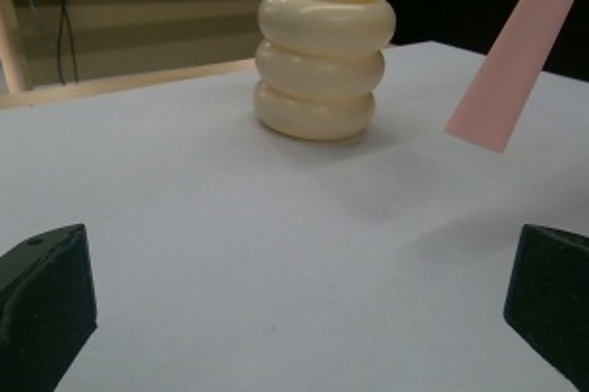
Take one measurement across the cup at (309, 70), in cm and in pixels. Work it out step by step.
Real span: about 9.5 cm
Edge pixels: (257, 70), (383, 70)
Span in pixels = 383 - 257 = 126 px
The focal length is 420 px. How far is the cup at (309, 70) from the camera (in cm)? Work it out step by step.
Distance from the camera = focal length * real span / span in pixels = 420 * 9.5 / 126 = 31.7 cm
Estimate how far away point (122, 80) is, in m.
0.468
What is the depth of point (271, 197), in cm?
26.7
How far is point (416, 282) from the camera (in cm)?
21.1
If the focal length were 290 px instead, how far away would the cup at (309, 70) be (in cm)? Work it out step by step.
Distance from the camera = focal length * real span / span in pixels = 290 * 9.5 / 126 = 21.9 cm
